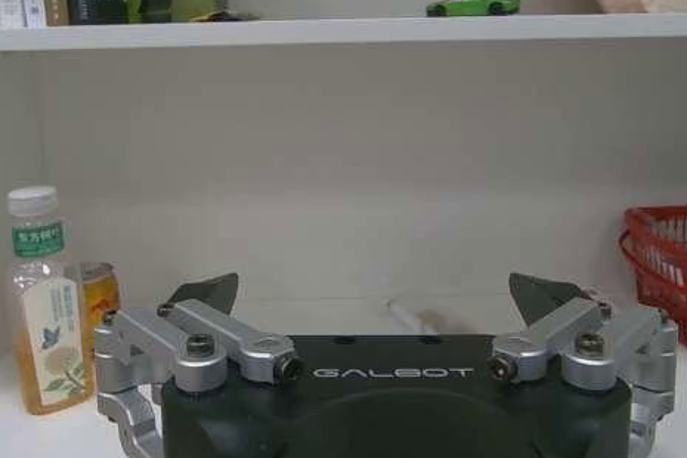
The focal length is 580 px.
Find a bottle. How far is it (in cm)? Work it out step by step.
Position in the image: (45, 290)
Endpoints: (31, 188), (60, 408)
Span in the image = sqrt((60 - 31)^2 + (408 - 188)^2) = 222 px
Physical span: about 20.4 cm
Distance = focal length * physical span / span in the image = 580 * 20.4 / 222 = 53.3 cm
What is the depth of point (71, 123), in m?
0.712
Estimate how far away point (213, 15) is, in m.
0.537
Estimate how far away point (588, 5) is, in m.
0.672
